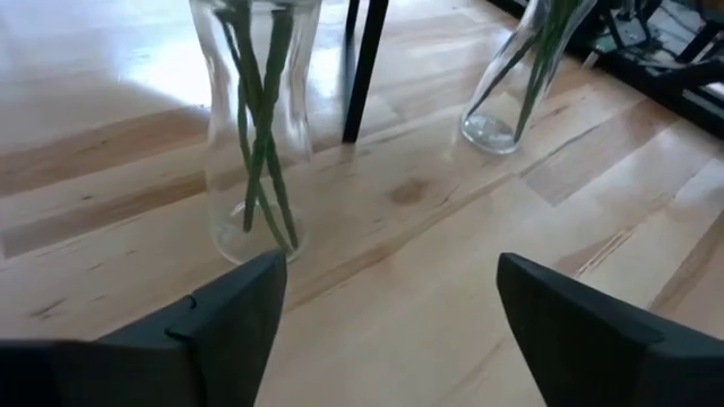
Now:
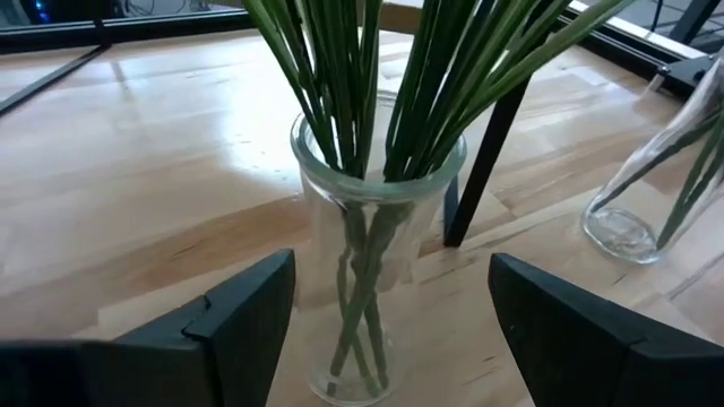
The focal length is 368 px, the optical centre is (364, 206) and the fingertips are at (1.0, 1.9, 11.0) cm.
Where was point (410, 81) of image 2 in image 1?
out of view
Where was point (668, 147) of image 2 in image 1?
[515, 53]
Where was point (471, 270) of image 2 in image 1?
[367, 160]
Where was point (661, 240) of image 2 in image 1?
[516, 135]
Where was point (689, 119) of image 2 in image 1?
[528, 26]
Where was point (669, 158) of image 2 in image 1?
[517, 64]
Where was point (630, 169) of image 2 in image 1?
[490, 75]
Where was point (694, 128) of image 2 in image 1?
[532, 33]
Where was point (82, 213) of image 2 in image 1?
out of view
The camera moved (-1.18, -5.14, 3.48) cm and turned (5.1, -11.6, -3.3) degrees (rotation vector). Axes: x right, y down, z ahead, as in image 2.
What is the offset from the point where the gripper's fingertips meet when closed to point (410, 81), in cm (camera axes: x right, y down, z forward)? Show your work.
Same point in image 1: out of view, so can't triangulate
Estimated depth ≈ 9.0 cm
Right of the camera = (x - centre x) × depth / focal length = (410 - 364) × 9.0 / 368 = 1.1 cm
Down from the camera = (y - centre y) × depth / focal length = (81 - 206) × 9.0 / 368 = -3.1 cm
Offset = (right, down, depth) - fingertips = (1.1, -3.1, 9.0) - (1.0, 1.9, 11.0) = (0.1, -5.0, -2.0) cm
Between the fingers? no
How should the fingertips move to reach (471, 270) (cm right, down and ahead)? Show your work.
Same point in image 1: (367, 160)
Lens distortion: small
With the camera's turn undone = (367, 160) rotated by (-5.1, 11.6, 3.3) degrees = (444, 195)
Parallax in y = 195 - 270 = -75 px
Pixels from centre = 195 - 206 = -11 px
Depth = (focal length × move down - pixels from centre × move ahead) / parallax = (368 × (-5.14) - (-11) × 3.48) / (-75) = (-1891.52 - (-38.28)) / (-75) = -1853.24 / (-75) = 24.7 cm
Right of the camera = (x - centre x) × depth / focal length = (471 - 364) × 24.7 / 368 = 7.2 cm
Down from the camera = (y - centre y) × depth / focal length = (270 - 206) × 24.7 / 368 = 4.3 cm
Offset = (right, down, depth) - fingertips = (7.2, 4.3, 24.7) - (1.0, 1.9, 11.0) = (6.2, 2.4, 13.7) cm
Between the fingers? no
